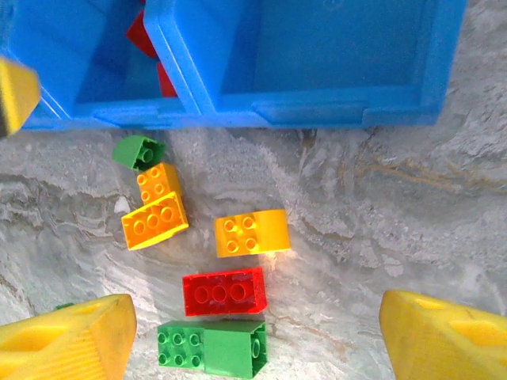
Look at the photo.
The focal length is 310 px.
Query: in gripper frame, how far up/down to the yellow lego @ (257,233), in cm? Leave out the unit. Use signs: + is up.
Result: -5.8
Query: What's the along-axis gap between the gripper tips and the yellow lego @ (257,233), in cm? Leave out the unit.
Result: 13.0
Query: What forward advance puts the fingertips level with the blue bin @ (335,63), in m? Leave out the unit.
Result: 0.195
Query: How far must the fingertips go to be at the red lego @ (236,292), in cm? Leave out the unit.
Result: 15.0
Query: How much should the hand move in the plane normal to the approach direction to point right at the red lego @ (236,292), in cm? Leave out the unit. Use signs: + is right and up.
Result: (-1.5, -10.0)
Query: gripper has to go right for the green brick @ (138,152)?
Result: No
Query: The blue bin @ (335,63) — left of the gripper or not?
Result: No
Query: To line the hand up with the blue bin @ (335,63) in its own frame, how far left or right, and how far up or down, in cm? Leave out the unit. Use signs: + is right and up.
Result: (6.4, 5.9)
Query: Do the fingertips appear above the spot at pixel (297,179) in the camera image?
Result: No
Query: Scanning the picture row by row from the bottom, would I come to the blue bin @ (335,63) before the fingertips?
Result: No
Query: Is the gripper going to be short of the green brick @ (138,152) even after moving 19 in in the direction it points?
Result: No
